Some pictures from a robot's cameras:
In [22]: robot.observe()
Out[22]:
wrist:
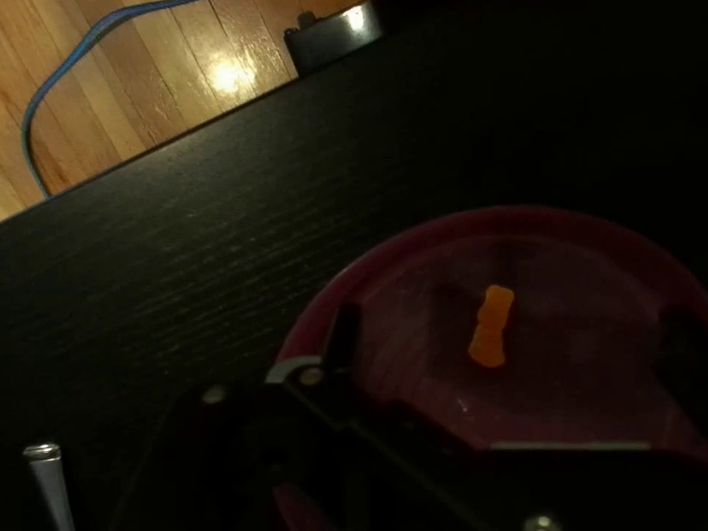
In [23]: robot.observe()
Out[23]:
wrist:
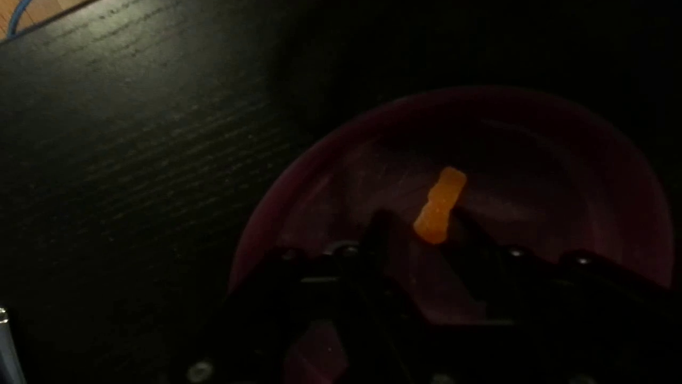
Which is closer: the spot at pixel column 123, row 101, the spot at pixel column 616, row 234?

the spot at pixel column 123, row 101

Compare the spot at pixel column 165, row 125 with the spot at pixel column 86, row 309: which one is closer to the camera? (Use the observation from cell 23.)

the spot at pixel column 165, row 125

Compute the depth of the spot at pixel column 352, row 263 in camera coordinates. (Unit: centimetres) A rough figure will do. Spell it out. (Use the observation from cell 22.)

twenty centimetres

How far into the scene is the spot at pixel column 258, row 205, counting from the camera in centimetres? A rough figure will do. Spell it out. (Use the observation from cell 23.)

sixteen centimetres

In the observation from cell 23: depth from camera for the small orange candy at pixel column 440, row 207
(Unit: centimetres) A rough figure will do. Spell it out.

sixteen centimetres

